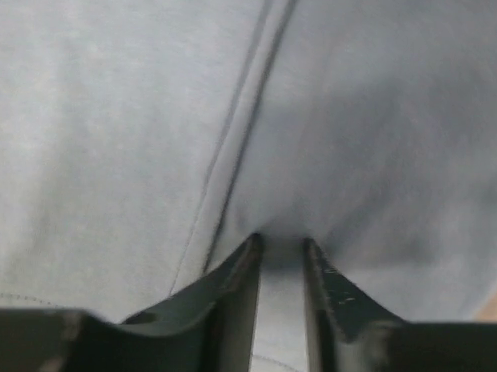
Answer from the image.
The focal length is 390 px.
From the jaws, how far left or right is the grey-blue cloth @ <405, 112>?
4.1 cm to the right
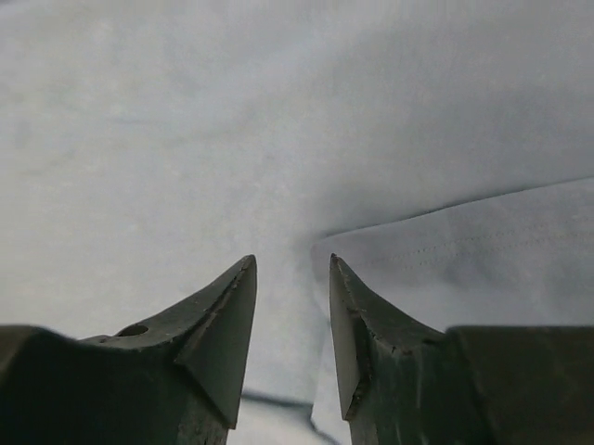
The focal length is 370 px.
From the jaws, how far left or right is the cloth @ <508, 259>?
10.6 cm to the right
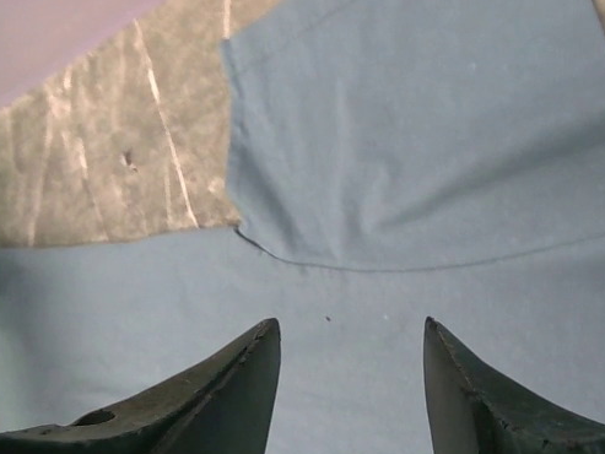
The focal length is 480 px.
From the jaws, how far left or right is the grey-blue cloth @ <446, 156>?
4.2 cm to the right
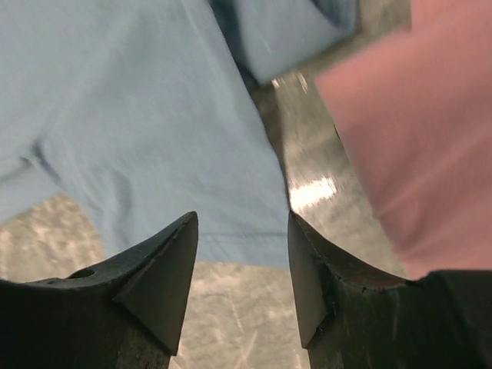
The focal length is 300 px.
From the jaws, how far left or right is the blue cloth @ <128, 114>?
8.8 cm to the left
